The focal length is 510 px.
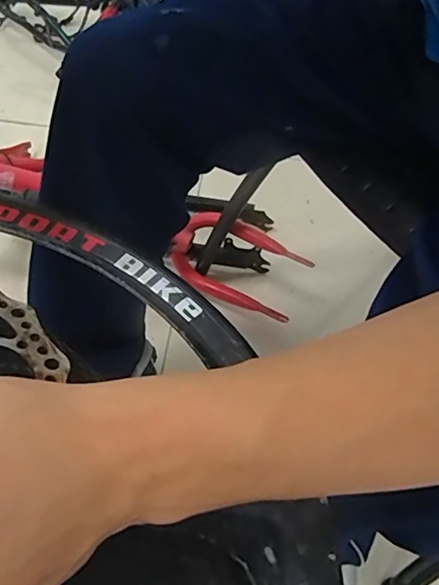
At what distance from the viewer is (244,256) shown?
89.8cm

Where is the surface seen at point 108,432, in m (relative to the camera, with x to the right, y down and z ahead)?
(-0.036, 0.045, 0.168)

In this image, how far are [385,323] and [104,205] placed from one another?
26.9cm

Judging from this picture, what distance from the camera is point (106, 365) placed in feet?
2.053

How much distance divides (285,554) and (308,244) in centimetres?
78.4

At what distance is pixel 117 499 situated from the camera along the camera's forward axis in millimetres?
171

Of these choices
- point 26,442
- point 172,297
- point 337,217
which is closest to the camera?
point 26,442

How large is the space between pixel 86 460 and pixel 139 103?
300 millimetres

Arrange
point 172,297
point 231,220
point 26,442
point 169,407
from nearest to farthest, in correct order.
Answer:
point 26,442 → point 169,407 → point 172,297 → point 231,220

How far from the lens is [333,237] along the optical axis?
0.979 metres

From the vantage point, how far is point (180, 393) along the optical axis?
0.182 m

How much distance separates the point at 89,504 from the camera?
16.5 centimetres

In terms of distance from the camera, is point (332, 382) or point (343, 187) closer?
point (332, 382)

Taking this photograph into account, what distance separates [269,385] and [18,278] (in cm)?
85.1

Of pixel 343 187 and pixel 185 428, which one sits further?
pixel 343 187

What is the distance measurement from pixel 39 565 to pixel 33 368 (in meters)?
0.093

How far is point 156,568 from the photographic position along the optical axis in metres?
0.232

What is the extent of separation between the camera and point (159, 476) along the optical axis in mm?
173

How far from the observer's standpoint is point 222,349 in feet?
1.094

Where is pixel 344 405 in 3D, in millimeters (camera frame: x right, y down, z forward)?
(41, 37, 179)

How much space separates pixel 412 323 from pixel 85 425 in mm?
128

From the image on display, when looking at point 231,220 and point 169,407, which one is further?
point 231,220

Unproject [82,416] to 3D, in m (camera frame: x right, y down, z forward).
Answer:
(-0.045, 0.040, 0.169)
